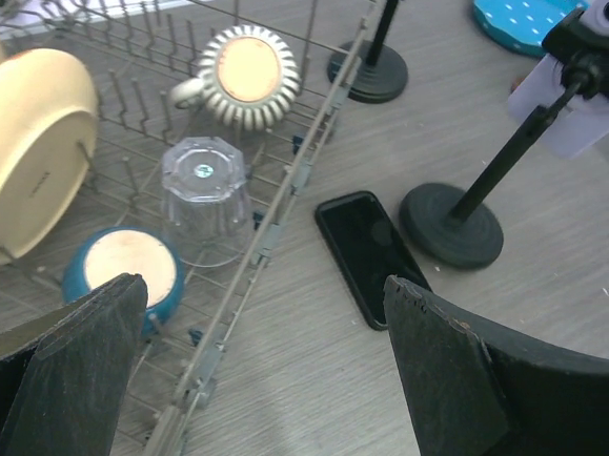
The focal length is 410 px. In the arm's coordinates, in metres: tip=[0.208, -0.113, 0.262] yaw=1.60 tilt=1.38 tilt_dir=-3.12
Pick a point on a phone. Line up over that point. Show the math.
Phone: pixel (371, 254)
Going straight down, the gripper lands at: (247, 387)
Offset right in the image ≈ 0.125 m
Offset up in the image ≈ 0.129 m
Image right, in the arm's axes = (cos(yaw), sin(yaw)) = (cos(1.60), sin(1.60)) = (-0.029, 1.000)
Image up, in the arm's axes = (-sin(yaw), cos(yaw)) = (-1.000, -0.029)
Move = offset right × image right + offset up × image up = 0.125 × (-0.029, 1.000) + 0.129 × (-1.000, -0.029) = (-0.133, 0.121) m
Target = tip + move = (0.208, -0.113) + (-0.133, 0.121) = (0.075, 0.008) m
Length of the move = √((-0.133)² + 0.121²) = 0.180 m
Lined up before the move (within 0.02 m)? 0.180 ≥ 0.02, so no
